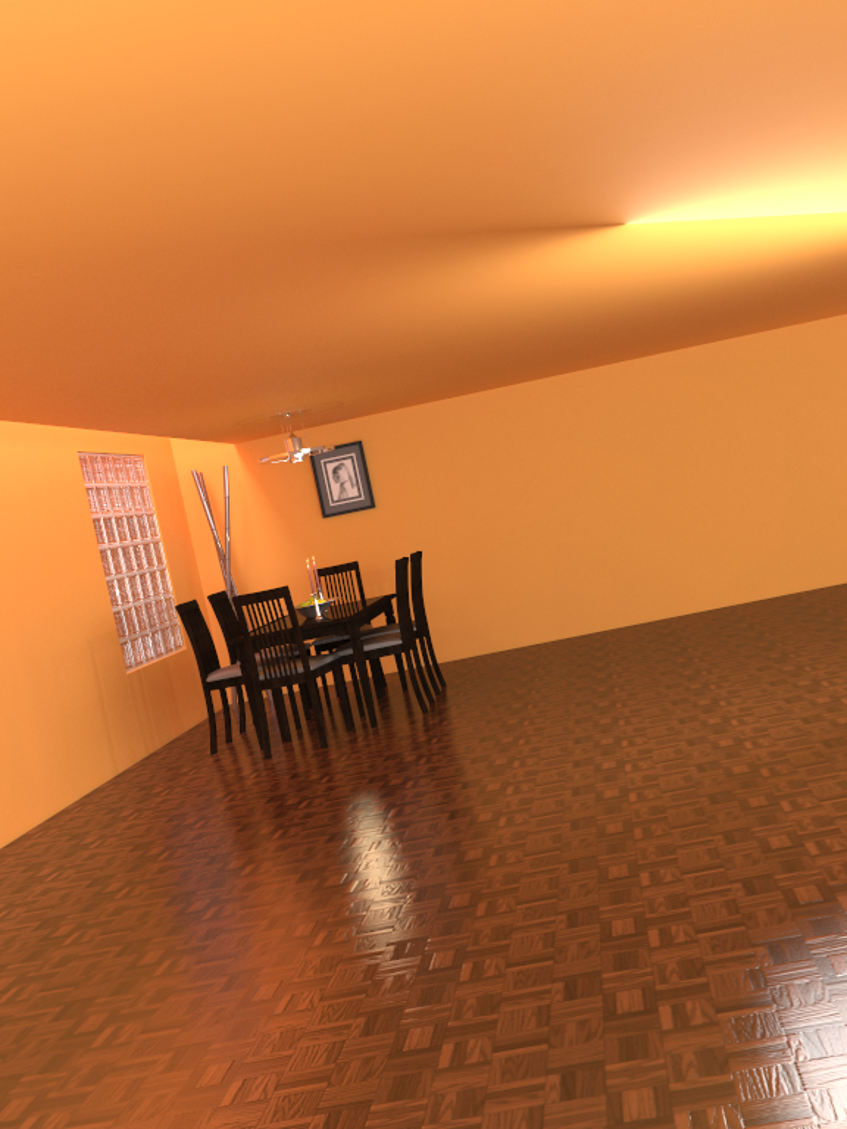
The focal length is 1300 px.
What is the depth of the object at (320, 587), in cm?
737.7
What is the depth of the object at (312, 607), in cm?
710.5
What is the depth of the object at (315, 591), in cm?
683.2
